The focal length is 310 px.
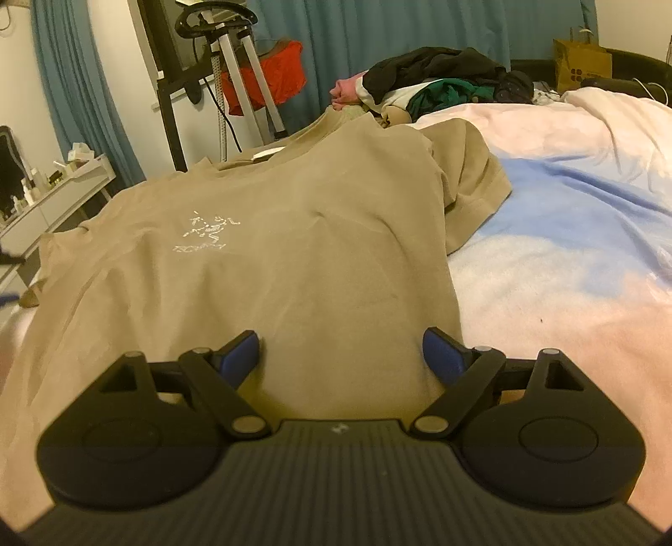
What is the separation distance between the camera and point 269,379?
13.6 cm

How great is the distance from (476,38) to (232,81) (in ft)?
3.579

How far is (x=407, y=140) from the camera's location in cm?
21.7

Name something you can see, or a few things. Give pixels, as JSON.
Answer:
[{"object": "pale skeleton-like emblem", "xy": [210, 227]}, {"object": "brown paper bag", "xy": [582, 63]}, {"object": "tan t-shirt", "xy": [261, 269]}]

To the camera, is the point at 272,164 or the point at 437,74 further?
the point at 437,74

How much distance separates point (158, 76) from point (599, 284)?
1176 mm

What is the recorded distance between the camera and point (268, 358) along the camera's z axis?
0.144 meters

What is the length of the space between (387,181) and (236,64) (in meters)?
0.777

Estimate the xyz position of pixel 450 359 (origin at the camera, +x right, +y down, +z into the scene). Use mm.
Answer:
(38, 33, 101)

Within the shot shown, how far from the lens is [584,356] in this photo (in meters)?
0.106

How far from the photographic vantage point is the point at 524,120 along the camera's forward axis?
0.993 feet

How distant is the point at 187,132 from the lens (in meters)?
1.398

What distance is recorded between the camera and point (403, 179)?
0.201 meters

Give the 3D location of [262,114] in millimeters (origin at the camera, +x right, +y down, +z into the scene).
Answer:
(-275, -515, 967)

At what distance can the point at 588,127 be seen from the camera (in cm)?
26.3

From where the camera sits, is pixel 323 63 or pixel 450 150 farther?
pixel 323 63

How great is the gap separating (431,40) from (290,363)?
145.7cm

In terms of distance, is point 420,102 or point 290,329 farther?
point 420,102
